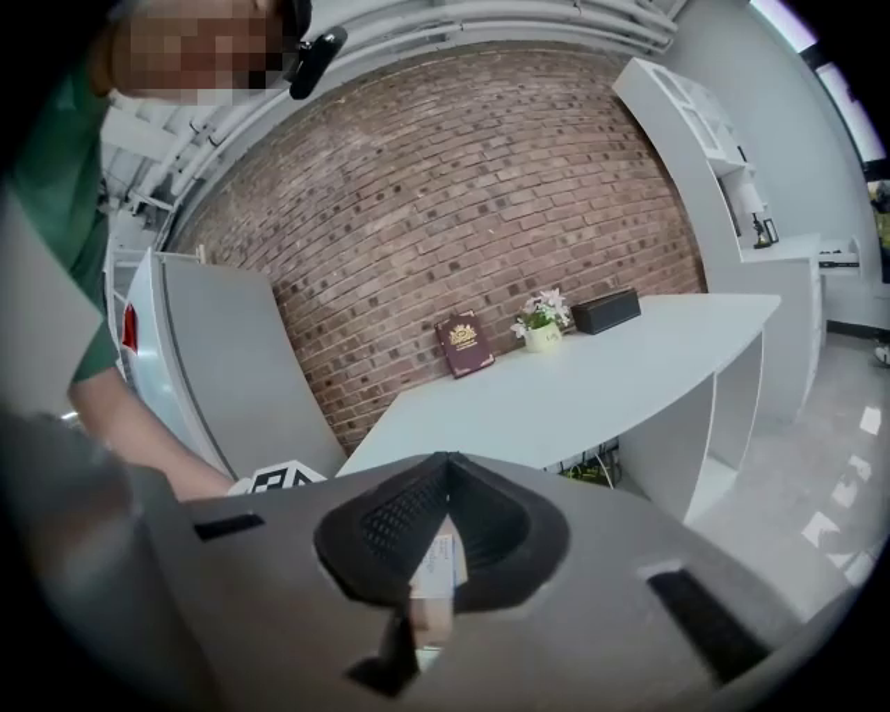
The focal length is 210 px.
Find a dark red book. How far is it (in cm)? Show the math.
Location: (462, 337)
Edge pixels: (443, 352), (483, 335)
Size in the image = sqrt((483 - 443)**2 + (352 - 335)**2) = 43 px
Actual size ~ 15.7 cm
Distance = focal length * actual size / size in the image = 210 * 15.7 / 43 = 76.7 cm
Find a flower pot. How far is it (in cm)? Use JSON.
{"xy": [543, 340], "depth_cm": 65.8}
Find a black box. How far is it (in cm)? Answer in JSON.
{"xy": [598, 314], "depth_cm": 57.6}
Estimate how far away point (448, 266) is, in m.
0.800
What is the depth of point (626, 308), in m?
0.558
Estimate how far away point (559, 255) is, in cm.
76.3
